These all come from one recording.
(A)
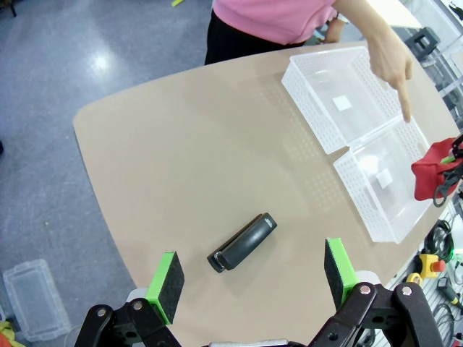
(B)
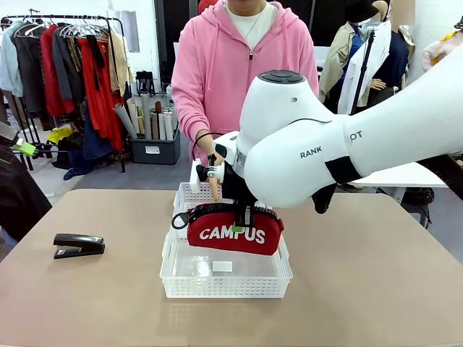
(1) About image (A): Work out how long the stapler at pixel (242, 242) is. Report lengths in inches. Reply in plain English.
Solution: close to 4.8 inches
